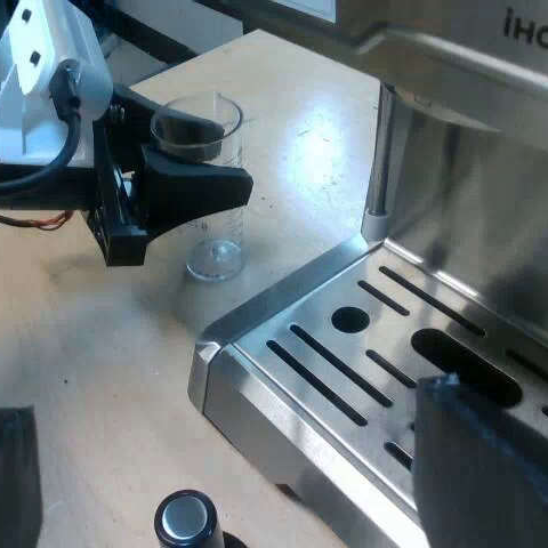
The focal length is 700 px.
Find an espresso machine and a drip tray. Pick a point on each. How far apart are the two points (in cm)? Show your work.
Espresso machine: at (391, 383), depth ≈ 32.5 cm
Drip tray: at (307, 383), depth ≈ 33.0 cm
Gap across the image ≈ 3.8 cm
Depth gap = 33.0 − 32.5 = 0.5 cm
Total distance = √(gap across the image² + depth gap²) = √(3.8² + 0.5²) = 3.8 cm
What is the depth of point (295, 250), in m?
0.48
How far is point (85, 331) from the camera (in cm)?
44.9
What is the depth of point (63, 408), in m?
0.41
